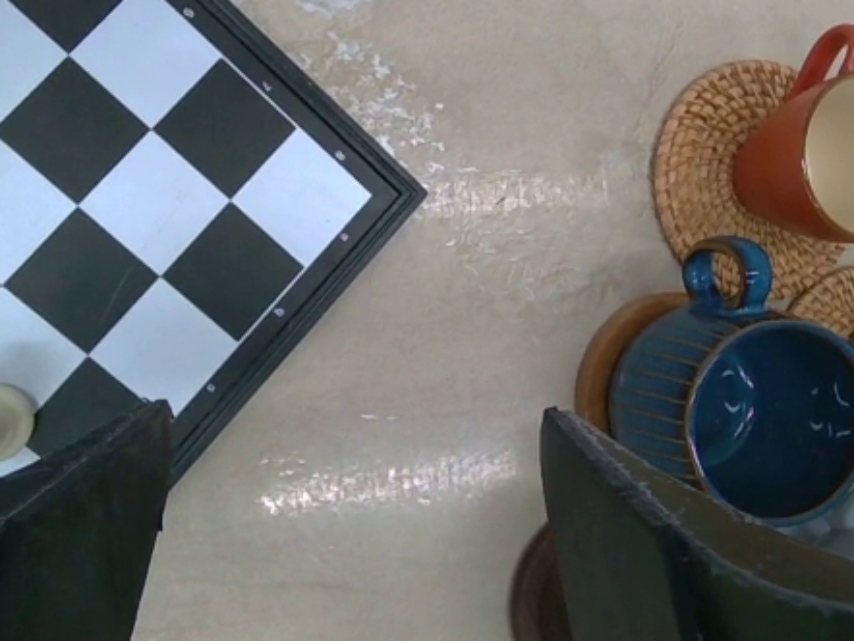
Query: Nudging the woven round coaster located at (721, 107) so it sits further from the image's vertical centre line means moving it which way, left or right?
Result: right
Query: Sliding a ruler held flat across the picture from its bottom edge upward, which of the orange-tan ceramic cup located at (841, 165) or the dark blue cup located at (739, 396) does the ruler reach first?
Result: the dark blue cup
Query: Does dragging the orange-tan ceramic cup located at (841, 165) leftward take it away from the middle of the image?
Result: no
